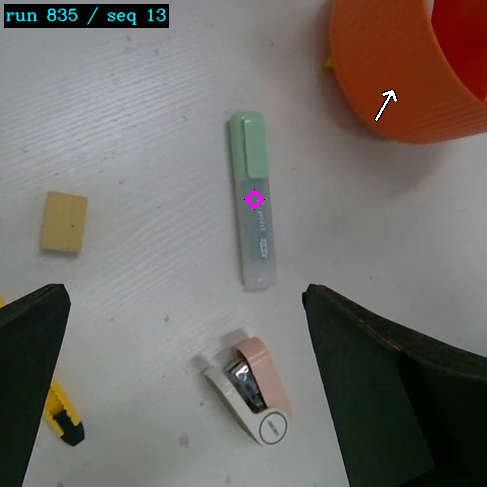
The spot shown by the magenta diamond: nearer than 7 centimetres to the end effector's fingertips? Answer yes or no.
no
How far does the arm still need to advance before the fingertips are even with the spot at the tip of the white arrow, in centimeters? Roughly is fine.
approximately 15 centimetres
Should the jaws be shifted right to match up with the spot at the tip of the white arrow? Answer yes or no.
yes
